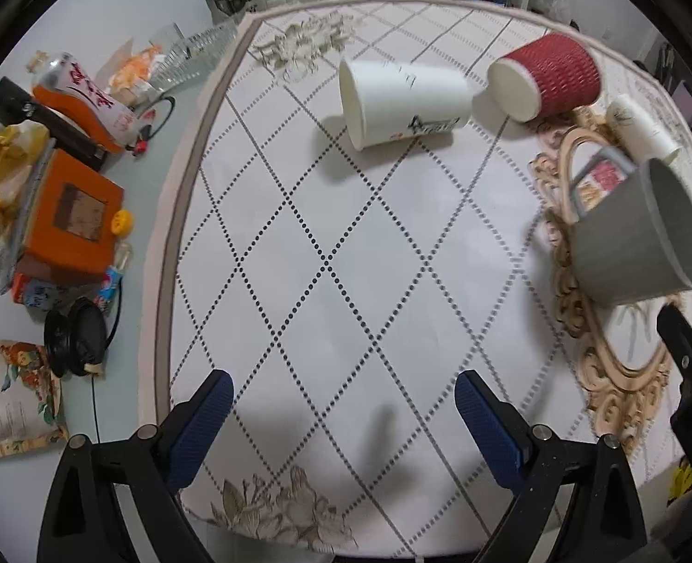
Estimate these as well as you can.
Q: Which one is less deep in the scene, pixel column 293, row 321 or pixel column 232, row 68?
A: Pixel column 293, row 321.
